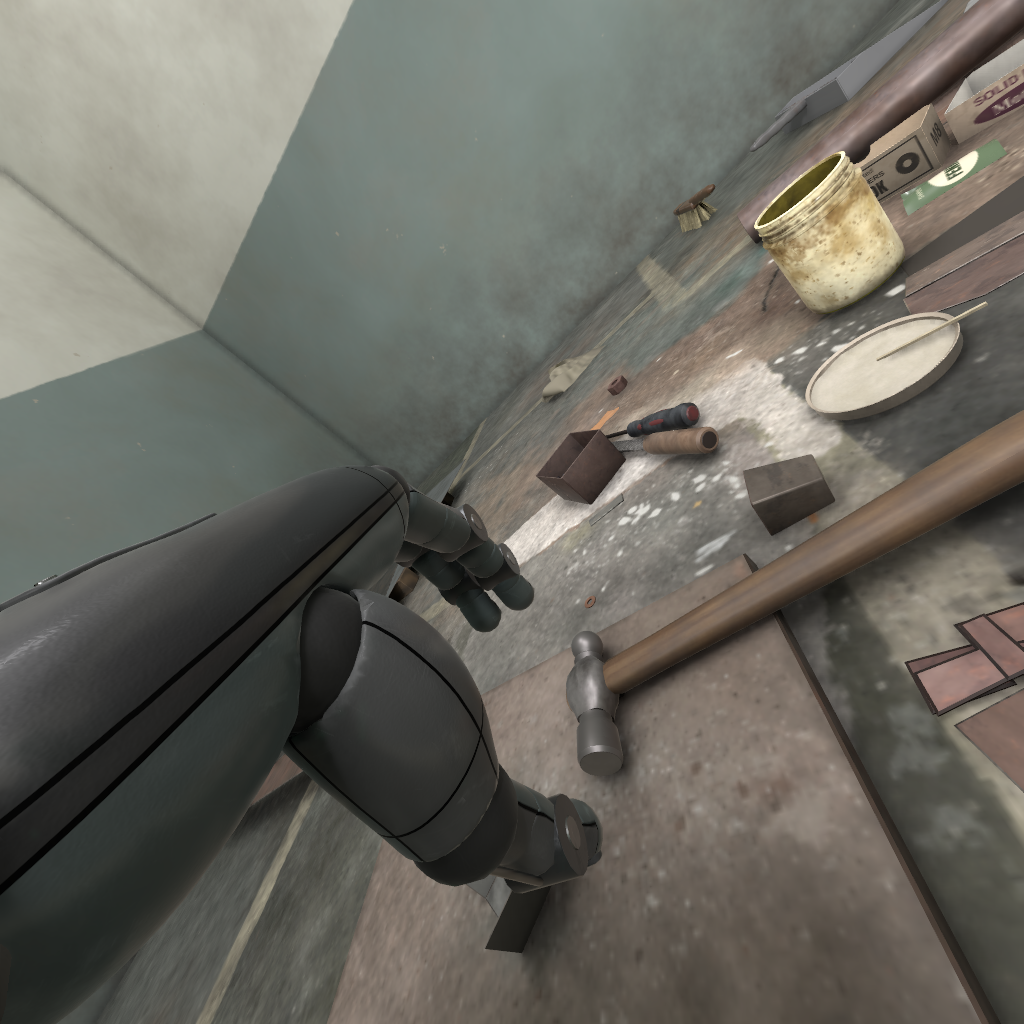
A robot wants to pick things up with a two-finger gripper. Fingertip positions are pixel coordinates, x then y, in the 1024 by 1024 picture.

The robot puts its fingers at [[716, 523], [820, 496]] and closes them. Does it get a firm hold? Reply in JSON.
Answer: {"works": false, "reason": "finger_hits_object"}

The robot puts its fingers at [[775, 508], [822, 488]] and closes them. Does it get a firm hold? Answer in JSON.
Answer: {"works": false, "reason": "too_narrow"}

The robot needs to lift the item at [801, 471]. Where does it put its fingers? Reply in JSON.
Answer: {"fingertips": [[751, 524], [845, 466]]}

